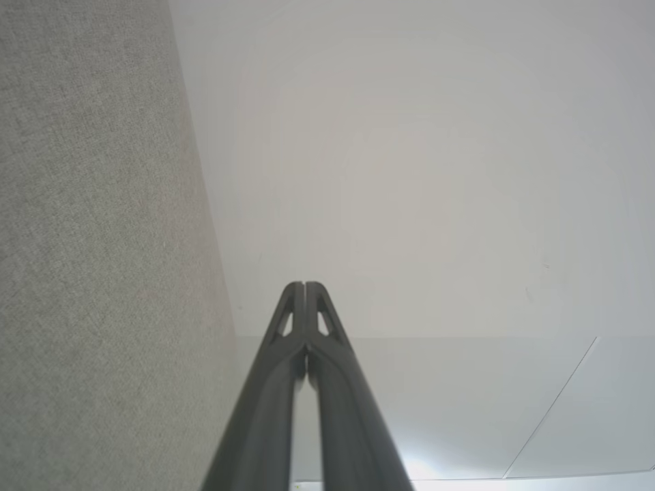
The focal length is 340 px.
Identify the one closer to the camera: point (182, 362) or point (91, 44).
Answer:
point (91, 44)
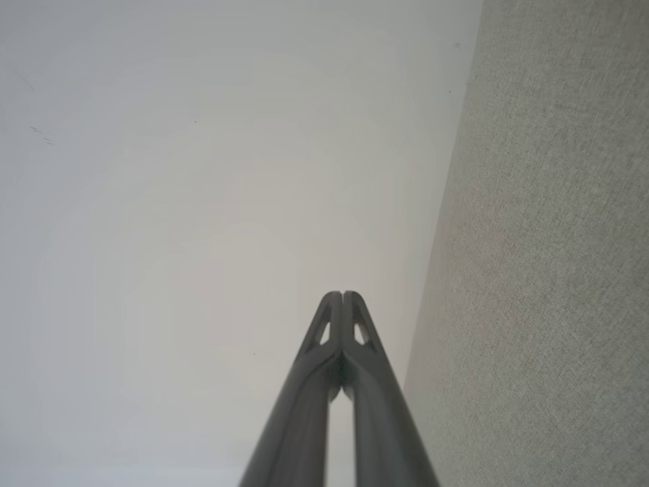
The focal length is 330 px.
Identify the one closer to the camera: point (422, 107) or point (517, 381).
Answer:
point (517, 381)
